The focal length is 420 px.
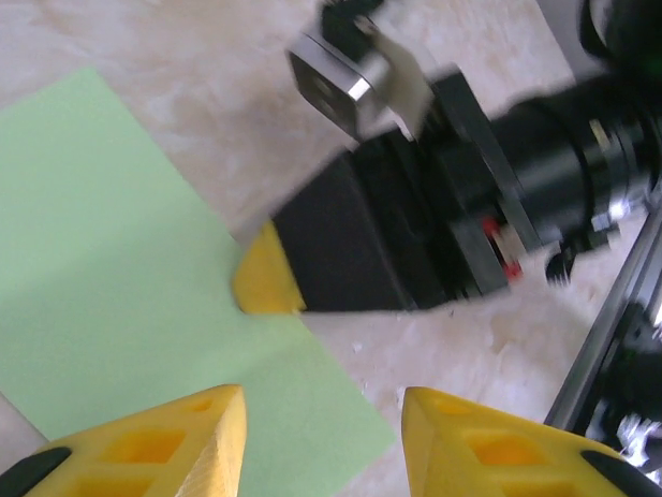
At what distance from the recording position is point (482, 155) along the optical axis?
0.399 ft

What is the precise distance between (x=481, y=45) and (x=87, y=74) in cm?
34.9

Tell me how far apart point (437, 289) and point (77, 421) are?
0.465ft

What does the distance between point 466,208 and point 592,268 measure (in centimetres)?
36.6

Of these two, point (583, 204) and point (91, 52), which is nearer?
point (583, 204)

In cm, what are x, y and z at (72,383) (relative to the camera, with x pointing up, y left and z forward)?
(-5.2, 9.9, 15.7)

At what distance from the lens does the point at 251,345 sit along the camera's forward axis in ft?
0.655

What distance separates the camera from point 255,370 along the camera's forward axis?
19.8 centimetres

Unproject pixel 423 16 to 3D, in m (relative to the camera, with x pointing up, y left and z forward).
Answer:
(0.196, -0.078, 0.358)

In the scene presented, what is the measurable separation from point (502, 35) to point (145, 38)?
14.36 inches

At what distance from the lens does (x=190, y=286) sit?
0.626 feet

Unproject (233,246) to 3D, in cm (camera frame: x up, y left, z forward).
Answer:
(0.1, 4.8, 20.7)

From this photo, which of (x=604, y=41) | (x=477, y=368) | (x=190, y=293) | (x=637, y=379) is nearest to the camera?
(x=604, y=41)

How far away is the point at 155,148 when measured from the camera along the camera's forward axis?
19.8 centimetres

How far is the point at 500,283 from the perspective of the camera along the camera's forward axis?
0.394 feet

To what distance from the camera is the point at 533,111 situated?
0.155 metres

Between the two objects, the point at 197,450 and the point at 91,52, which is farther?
the point at 91,52

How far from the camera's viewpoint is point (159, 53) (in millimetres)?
212

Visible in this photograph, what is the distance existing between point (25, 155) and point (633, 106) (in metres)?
0.228

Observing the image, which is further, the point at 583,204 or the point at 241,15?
the point at 241,15

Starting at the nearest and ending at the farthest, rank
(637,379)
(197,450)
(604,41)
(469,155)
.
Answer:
(197,450)
(469,155)
(604,41)
(637,379)

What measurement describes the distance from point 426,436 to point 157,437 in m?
0.047

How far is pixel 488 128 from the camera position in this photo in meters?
0.123
